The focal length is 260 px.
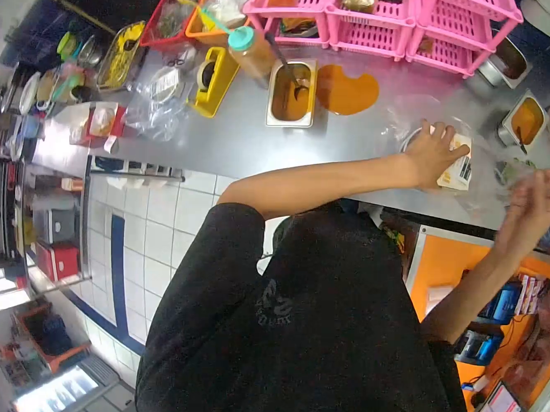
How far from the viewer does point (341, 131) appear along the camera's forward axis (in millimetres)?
601

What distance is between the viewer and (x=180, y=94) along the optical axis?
2.355ft

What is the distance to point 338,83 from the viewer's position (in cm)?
61.3

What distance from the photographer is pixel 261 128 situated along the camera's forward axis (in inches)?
26.17

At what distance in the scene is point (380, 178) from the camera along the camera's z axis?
1.063ft

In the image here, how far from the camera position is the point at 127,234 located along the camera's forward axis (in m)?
1.871

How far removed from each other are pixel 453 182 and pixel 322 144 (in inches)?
12.92

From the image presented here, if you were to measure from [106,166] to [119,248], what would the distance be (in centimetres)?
98.0

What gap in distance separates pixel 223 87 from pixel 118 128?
473 millimetres

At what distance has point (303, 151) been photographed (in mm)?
622

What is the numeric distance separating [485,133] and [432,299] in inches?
19.47

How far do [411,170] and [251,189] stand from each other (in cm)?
22.4

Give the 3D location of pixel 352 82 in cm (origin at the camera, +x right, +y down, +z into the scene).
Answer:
(19.6, -33.1, 60.1)

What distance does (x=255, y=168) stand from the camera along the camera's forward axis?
658mm

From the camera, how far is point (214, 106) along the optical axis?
2.213ft

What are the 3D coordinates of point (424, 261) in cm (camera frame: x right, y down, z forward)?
(38.0, 14.4, 56.3)

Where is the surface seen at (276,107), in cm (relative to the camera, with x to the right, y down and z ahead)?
(0.0, -25.1, 62.2)
